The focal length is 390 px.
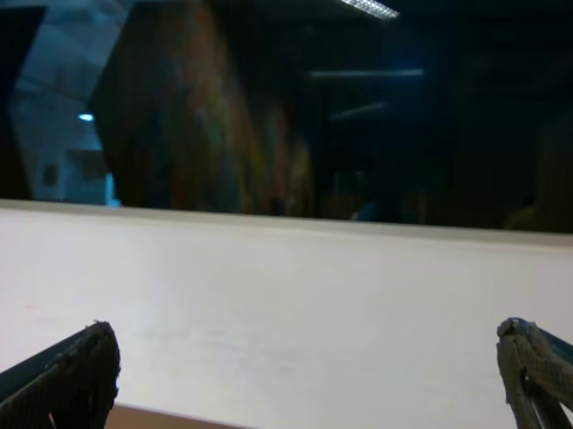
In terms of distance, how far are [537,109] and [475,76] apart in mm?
118

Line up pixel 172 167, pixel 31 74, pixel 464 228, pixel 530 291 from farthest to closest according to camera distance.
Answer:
pixel 31 74, pixel 172 167, pixel 464 228, pixel 530 291

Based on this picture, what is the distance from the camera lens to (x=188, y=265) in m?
0.722

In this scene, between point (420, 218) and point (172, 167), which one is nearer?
point (420, 218)

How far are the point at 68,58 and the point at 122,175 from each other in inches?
11.87

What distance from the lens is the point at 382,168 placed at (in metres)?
0.706

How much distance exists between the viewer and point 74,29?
86.9cm

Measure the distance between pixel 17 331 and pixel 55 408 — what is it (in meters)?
0.917

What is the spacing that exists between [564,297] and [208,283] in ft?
1.900

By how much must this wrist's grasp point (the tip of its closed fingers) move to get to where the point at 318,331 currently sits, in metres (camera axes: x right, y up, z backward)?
(0.051, -0.165, -0.561)

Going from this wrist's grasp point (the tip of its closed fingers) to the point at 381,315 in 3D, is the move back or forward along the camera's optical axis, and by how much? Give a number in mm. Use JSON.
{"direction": "forward", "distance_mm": 536}

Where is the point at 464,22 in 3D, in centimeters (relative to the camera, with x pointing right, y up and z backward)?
(31.8, 34.4, -67.2)

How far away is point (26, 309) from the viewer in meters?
0.810

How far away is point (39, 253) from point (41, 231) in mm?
44

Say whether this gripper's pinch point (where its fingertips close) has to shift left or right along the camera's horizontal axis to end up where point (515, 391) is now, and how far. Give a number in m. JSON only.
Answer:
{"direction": "right", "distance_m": 0.048}

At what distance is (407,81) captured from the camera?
2.289 feet

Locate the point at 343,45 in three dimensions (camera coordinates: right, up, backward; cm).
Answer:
(10.8, 32.0, -72.6)

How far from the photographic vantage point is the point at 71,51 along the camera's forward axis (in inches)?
34.31

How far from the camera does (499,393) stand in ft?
1.912

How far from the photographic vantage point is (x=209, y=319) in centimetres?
70.7

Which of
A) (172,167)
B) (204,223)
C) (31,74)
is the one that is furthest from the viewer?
(31,74)

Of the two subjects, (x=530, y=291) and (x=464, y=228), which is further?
(x=464, y=228)

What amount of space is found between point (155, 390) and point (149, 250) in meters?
0.261

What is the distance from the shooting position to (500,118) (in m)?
0.659

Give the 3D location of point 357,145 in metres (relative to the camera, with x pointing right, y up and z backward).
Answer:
(0.133, 0.128, -0.718)

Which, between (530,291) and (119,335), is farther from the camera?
(119,335)

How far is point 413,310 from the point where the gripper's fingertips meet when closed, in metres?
0.574
